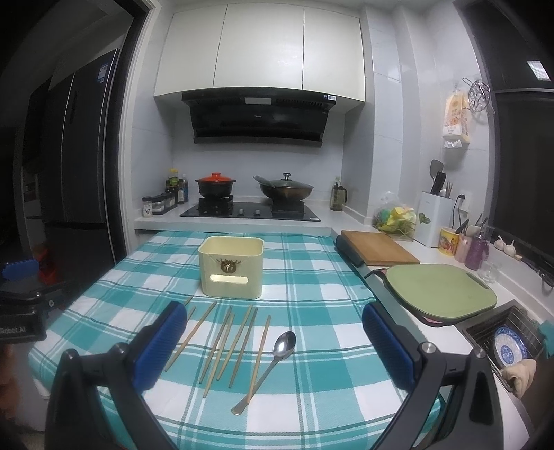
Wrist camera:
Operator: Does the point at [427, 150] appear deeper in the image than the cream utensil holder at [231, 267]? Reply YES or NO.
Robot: YES.
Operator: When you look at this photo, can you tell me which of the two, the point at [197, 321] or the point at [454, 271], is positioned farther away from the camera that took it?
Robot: The point at [454, 271].
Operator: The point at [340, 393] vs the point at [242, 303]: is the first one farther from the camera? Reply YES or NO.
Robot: NO.
